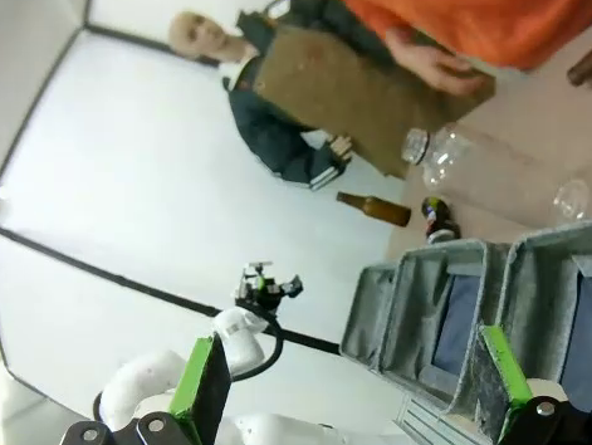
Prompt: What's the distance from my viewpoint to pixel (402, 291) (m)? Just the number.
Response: 0.77

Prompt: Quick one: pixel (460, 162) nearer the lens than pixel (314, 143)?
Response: Yes.

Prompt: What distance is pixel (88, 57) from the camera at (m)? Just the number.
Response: 1.65

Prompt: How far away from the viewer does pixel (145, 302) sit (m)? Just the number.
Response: 1.62

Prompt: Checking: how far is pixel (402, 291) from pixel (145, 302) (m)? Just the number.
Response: 1.15

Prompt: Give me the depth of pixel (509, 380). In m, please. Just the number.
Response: 0.10

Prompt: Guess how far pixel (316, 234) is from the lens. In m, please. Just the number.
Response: 1.60

